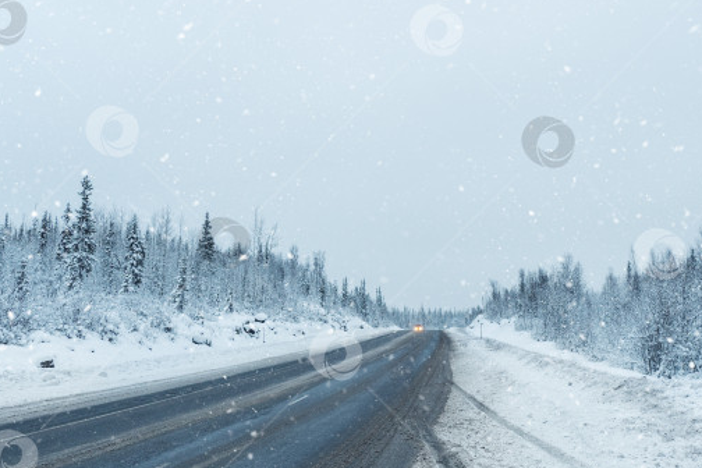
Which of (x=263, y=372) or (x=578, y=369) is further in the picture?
(x=263, y=372)

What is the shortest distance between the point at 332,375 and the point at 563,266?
61639 millimetres

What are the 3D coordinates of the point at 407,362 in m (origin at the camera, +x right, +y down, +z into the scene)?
(2.93, 6.62, 26.32)

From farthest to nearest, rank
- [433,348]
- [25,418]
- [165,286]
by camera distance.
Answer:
[165,286] > [433,348] > [25,418]

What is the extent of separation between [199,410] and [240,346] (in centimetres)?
2482

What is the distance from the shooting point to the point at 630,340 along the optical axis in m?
20.7

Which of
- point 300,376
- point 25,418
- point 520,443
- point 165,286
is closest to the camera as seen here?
point 520,443

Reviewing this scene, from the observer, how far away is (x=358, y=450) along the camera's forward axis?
8.58 m

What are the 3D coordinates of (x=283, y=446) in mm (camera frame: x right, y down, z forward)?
(-1100, 3582, 8816)

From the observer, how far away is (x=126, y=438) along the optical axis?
369 inches

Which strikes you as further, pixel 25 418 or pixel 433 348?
pixel 433 348

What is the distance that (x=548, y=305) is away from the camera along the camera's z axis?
54.6 meters

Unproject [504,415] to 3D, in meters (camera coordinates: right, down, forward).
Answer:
(3.64, 4.31, 11.84)

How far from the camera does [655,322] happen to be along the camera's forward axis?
60.3 feet

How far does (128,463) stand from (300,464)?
7.87 feet

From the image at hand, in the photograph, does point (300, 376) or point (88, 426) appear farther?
point (300, 376)

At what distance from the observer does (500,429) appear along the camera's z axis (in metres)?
10.2

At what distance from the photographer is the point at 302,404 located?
528 inches

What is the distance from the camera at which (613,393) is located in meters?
12.1

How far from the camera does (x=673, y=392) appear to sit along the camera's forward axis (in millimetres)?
10214

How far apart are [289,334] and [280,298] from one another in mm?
25708

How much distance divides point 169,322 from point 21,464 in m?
24.6

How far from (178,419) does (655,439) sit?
9175mm
